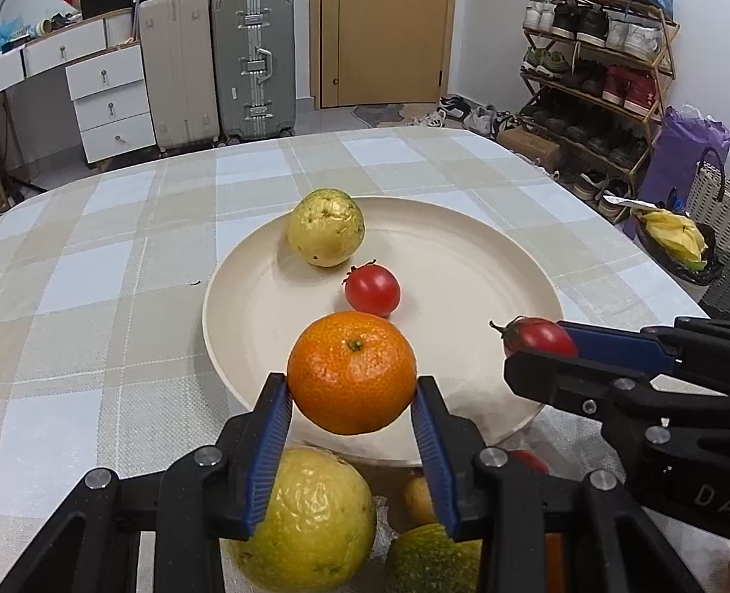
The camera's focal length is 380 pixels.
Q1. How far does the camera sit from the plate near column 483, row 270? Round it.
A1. 25 cm

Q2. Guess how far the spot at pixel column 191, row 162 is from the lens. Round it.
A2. 38 cm

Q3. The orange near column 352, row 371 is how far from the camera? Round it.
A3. 11 cm

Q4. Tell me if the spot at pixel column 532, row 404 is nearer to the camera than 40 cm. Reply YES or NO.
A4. YES

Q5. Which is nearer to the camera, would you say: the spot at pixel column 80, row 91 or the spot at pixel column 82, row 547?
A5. The spot at pixel column 82, row 547

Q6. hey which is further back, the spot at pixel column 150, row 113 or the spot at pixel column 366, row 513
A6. The spot at pixel column 150, row 113

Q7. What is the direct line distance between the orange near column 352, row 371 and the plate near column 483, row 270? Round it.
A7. 17 cm

